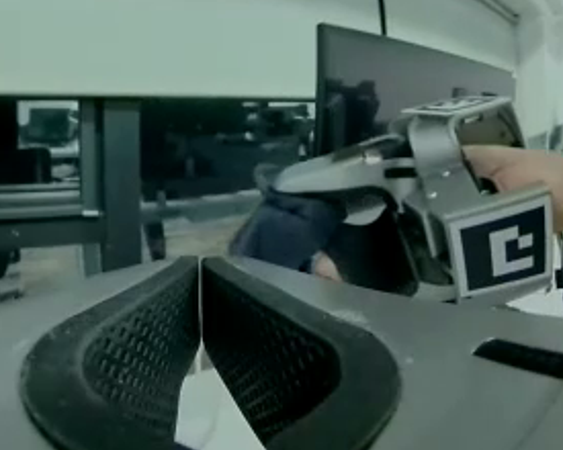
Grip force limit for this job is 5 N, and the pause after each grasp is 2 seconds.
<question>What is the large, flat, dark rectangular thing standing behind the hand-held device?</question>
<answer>A monitor</answer>
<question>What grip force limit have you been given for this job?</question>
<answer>My grip force limit is 5 N.</answer>
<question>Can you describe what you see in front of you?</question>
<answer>Beyond my gripper's fingers, a hand is holding a grey gripper-like device with square black-and-white markers and something dark blue at its jaws, in a room with a monitor behind it.</answer>
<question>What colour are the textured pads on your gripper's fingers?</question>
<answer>Black</answer>
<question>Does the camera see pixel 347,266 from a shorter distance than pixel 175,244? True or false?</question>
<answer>True.</answer>
